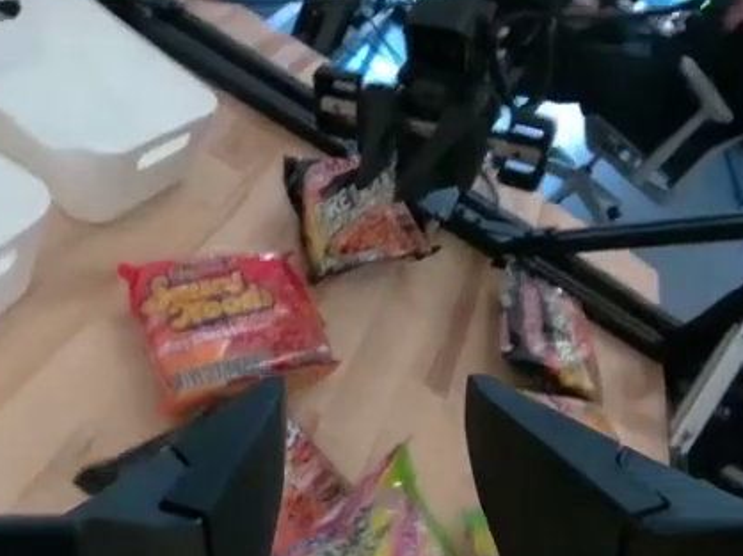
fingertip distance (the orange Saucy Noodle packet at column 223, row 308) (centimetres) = 30.2
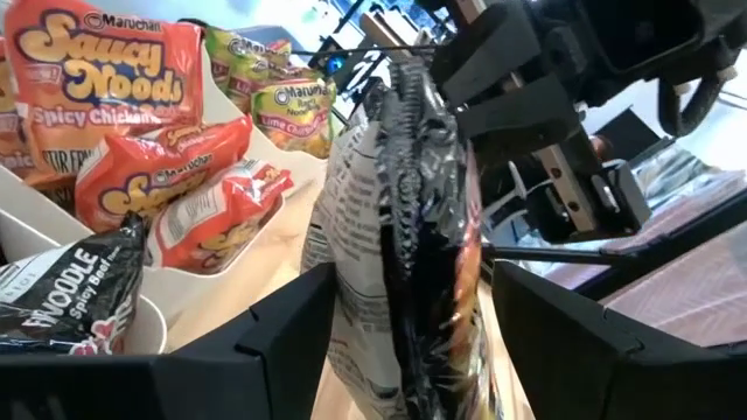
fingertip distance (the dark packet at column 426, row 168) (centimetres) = 3.6
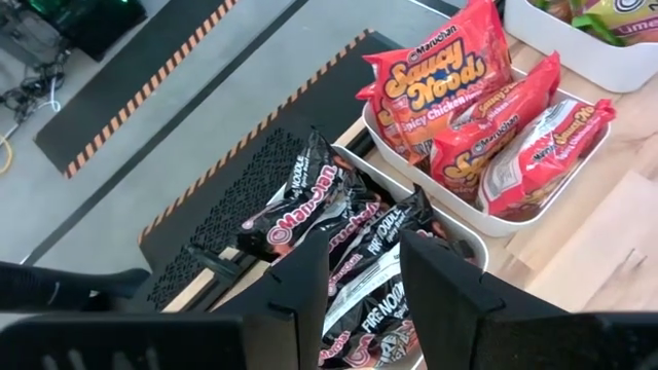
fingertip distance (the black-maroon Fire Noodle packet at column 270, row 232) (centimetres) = 21.6
